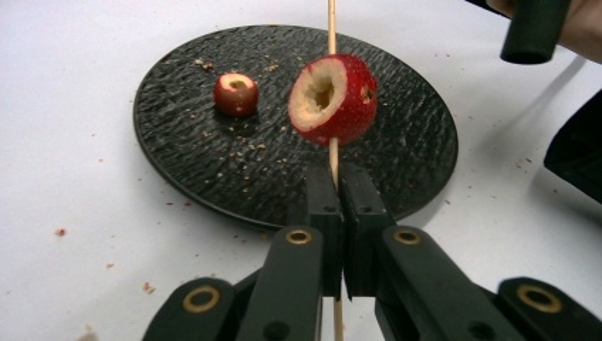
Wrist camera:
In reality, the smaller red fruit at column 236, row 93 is three centimetres wide.
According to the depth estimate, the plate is twenty centimetres from the camera.
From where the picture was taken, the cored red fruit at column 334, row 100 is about nine centimetres away.
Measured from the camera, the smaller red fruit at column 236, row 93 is nineteen centimetres away.
